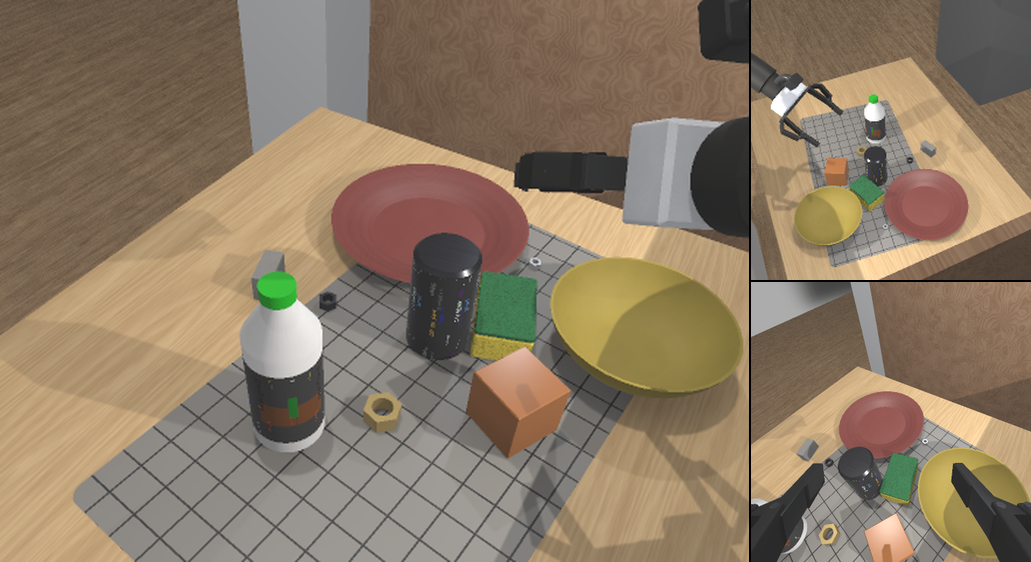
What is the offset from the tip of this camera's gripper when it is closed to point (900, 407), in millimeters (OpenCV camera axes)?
(33, -86, 391)

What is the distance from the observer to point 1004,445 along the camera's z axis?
1.379ft

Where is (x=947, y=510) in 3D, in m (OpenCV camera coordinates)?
(0.111, 0.176, 0.342)

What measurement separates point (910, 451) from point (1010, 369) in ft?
1.313

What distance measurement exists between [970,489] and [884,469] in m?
0.321

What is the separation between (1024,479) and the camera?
0.367 metres

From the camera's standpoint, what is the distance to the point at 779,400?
6.668ft

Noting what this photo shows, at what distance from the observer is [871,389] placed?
0.619 metres

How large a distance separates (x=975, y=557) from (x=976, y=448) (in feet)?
0.726

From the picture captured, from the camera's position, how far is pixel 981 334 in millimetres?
511

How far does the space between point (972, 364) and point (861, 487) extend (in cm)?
53.5

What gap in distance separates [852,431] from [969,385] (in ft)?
1.530

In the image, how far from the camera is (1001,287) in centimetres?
41.6

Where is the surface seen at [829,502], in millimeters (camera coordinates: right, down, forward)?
(-138, 181, 382)

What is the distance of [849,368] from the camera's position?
229.7 cm

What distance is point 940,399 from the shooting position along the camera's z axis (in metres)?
0.545

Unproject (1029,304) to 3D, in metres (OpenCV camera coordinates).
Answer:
(0.325, -0.277, 0.406)

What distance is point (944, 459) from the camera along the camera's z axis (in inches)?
14.85

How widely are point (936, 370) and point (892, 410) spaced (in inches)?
11.75
